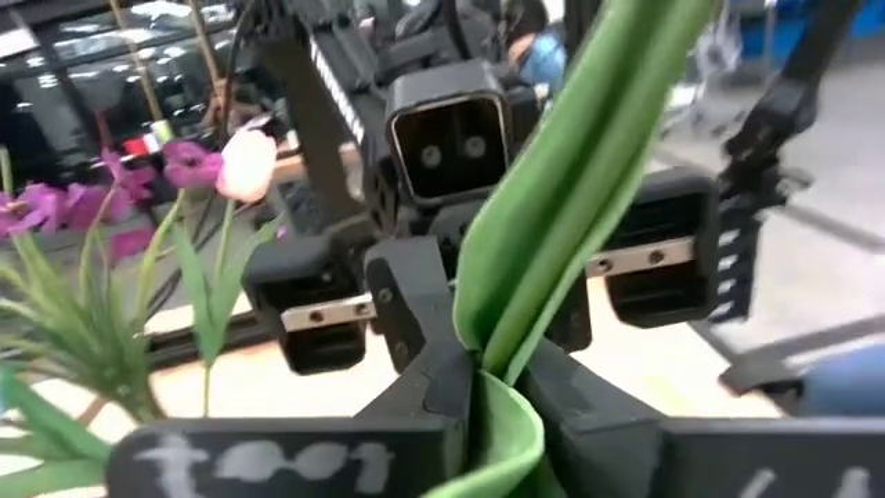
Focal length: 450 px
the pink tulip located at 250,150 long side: 0.05 m
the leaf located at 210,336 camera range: 0.30 m
